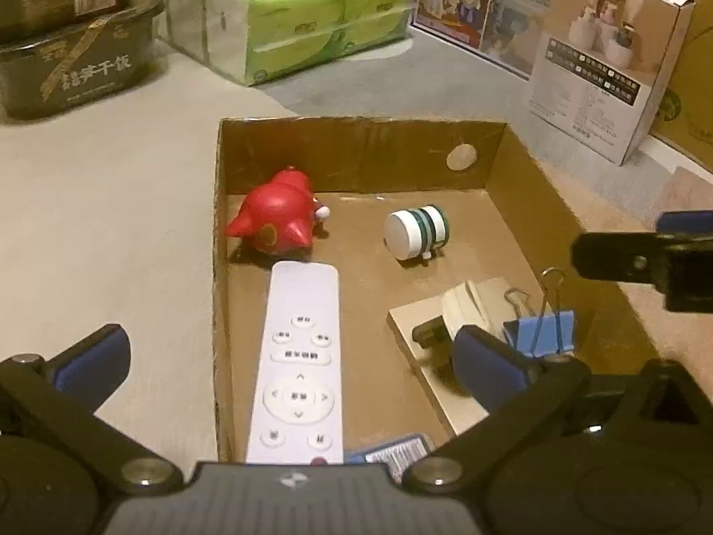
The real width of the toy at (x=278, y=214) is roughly 4.5 cm.
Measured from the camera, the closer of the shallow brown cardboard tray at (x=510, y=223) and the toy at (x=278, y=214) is the toy.
